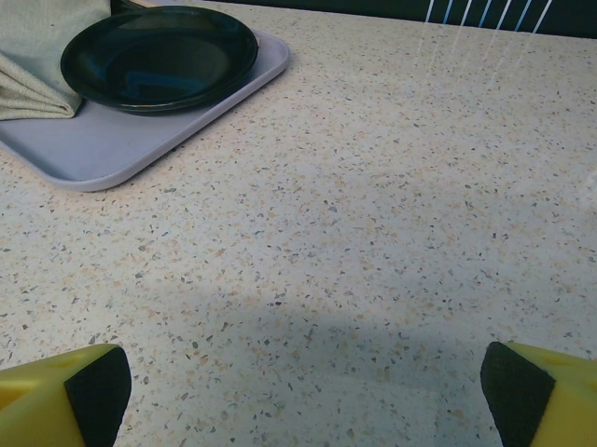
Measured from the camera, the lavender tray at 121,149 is 24 cm away.
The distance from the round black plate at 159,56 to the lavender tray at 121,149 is 10 cm.
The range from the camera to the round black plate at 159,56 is 30 cm.
